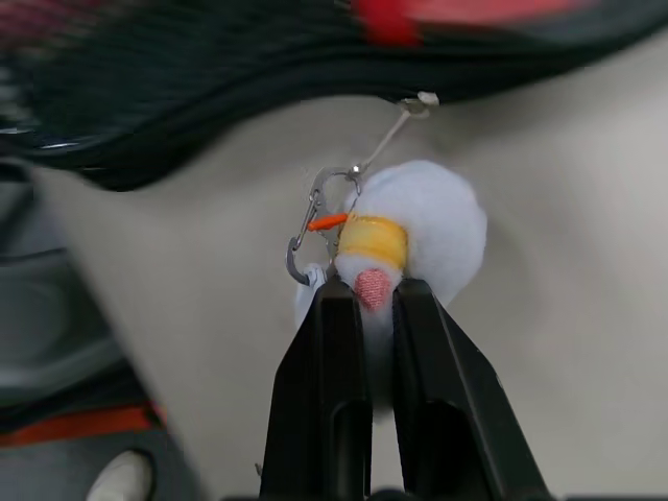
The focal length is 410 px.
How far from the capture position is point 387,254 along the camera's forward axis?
0.09m

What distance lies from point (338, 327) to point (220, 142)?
0.308ft

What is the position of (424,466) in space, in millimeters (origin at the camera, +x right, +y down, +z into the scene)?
(16, 35, 67)

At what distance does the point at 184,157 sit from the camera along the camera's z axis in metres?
0.14

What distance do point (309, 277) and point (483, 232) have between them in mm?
43

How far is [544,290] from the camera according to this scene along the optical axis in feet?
0.41

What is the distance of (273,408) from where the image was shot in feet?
0.21

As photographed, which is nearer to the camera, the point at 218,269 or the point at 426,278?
the point at 426,278

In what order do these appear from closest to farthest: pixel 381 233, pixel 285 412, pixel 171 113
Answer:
pixel 285 412 → pixel 381 233 → pixel 171 113

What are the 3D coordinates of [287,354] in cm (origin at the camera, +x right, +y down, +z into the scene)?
(-0.7, 1.8, 7.2)

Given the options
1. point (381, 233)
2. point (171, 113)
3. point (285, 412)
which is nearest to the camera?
point (285, 412)

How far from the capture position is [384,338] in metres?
0.08

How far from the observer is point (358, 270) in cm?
8.4

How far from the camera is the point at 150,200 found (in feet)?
0.47

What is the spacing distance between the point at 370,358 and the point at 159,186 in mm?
101

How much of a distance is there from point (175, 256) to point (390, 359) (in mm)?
90

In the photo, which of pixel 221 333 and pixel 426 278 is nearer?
pixel 426 278

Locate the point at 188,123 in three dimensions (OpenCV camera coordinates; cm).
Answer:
(-4.5, -4.1, 13.2)

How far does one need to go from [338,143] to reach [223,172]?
4.0 centimetres

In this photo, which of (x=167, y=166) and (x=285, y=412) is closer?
(x=285, y=412)

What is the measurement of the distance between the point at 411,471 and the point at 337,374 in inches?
0.91

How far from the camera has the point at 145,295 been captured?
140 millimetres

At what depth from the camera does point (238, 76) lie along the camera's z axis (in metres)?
0.12
